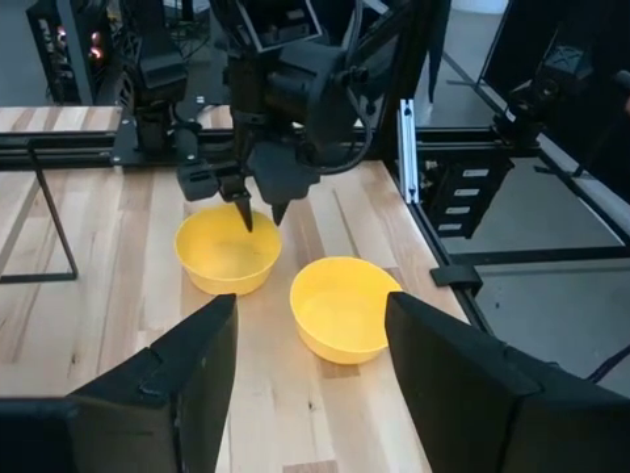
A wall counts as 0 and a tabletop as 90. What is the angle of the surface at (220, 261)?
Around 86 deg.

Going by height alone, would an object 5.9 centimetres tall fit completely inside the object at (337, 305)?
No.

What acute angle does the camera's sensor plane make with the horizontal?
Around 47 deg.

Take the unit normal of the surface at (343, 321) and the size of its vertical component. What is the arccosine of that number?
Around 1 deg.

